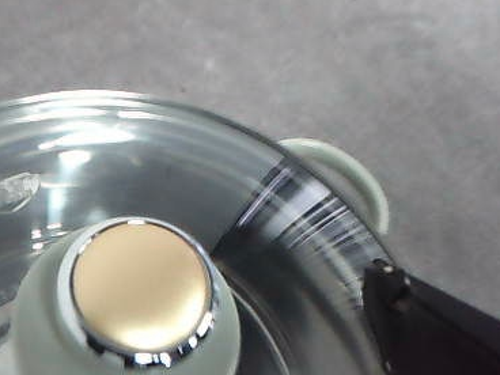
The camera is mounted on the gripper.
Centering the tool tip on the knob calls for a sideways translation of 0.008 meters left.
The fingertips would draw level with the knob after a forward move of 0.029 meters.
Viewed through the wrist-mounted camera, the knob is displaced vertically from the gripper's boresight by 0.036 meters down.
